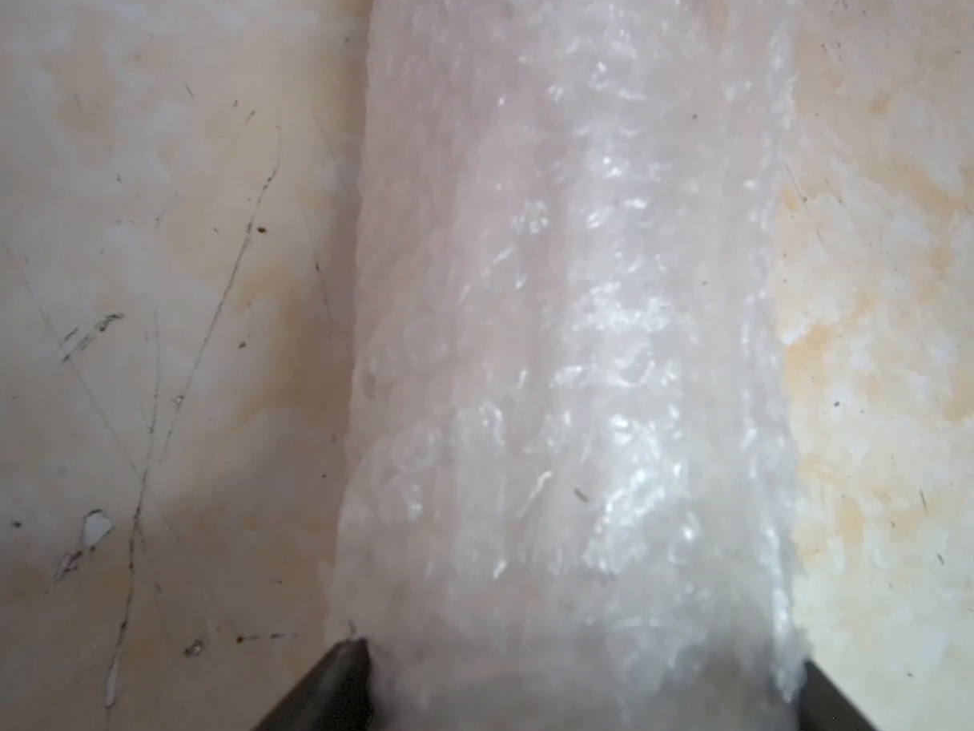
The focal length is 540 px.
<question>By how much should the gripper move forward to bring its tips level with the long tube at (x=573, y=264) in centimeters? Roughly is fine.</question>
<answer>2 cm.</answer>
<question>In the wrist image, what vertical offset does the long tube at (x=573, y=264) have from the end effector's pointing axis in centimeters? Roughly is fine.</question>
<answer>Up 6 cm.</answer>
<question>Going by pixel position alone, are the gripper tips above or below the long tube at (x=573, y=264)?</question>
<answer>Below.</answer>
